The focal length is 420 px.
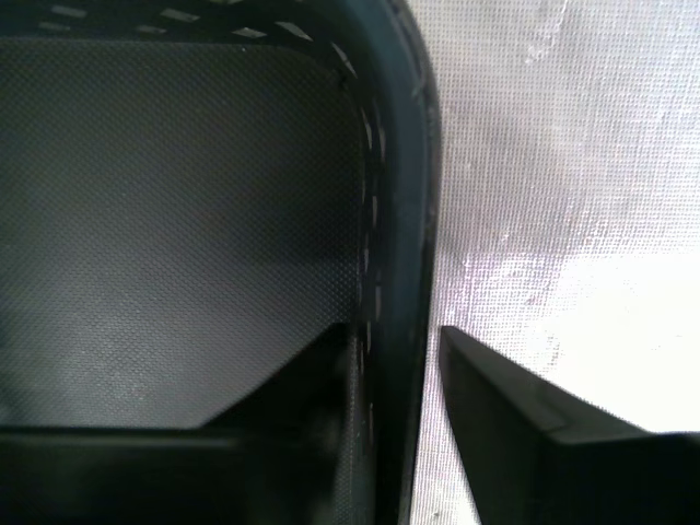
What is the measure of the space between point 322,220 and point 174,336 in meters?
0.052

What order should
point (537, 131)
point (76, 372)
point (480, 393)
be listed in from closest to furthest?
point (480, 393) → point (537, 131) → point (76, 372)

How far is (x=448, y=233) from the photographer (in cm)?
10.6

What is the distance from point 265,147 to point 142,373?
72 mm

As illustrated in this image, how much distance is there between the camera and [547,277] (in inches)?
4.31

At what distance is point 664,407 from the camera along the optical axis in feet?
0.403

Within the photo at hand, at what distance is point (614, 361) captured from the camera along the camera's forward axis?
118 mm

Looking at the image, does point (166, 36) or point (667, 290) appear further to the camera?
point (667, 290)

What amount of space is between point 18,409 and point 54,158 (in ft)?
0.247

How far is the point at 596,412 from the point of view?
0.207ft

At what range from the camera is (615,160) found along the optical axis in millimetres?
100

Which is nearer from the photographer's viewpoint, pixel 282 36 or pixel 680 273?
pixel 282 36

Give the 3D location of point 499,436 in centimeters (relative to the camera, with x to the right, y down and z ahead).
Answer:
(2.3, 2.8, 6.9)

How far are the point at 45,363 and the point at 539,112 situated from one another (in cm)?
14.4

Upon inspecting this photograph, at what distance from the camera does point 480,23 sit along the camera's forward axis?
9.0 cm

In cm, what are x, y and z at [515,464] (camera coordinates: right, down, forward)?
(2.4, 3.0, 6.3)

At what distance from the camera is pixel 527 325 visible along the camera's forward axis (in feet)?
0.374

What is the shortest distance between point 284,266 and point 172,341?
0.126 feet

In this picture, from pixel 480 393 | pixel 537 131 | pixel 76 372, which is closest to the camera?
pixel 480 393

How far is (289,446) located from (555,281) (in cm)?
8.8

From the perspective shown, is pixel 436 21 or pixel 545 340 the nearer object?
pixel 436 21

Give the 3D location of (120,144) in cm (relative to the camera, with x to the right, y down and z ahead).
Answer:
(-5.5, -2.8, 9.8)

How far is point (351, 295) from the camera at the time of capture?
0.361 ft
